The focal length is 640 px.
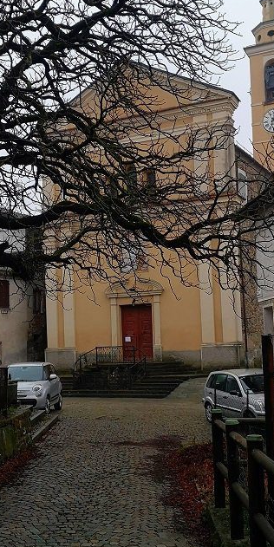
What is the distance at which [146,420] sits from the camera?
55.8 ft

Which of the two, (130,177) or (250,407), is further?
(250,407)

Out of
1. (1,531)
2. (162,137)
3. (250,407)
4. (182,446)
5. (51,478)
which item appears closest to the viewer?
(1,531)

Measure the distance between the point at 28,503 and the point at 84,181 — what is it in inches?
173

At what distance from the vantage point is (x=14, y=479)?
28.8 ft

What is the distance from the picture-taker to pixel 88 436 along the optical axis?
13.6 m

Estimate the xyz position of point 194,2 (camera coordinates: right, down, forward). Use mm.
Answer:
(866, -4085, 9648)

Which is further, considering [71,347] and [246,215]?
[71,347]

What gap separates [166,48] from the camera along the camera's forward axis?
9.52 meters

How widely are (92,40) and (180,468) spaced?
21.6 ft

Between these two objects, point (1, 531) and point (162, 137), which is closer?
point (1, 531)

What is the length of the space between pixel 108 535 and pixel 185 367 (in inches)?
912

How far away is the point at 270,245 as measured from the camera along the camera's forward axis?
977 inches

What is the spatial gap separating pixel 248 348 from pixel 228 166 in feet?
28.2

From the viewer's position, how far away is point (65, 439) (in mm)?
13108

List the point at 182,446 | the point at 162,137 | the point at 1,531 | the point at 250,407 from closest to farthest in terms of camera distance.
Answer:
the point at 1,531 → the point at 182,446 → the point at 250,407 → the point at 162,137

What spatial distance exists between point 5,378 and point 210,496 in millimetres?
4684

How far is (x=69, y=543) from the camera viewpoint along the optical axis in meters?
5.82

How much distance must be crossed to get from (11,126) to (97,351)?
23016mm

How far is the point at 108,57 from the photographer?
945 cm

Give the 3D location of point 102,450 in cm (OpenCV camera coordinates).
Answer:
(-63, 324, 1162)

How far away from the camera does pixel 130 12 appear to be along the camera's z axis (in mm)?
9580

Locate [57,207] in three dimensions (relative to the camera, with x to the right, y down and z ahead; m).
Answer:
(-1.29, -1.07, 10.34)
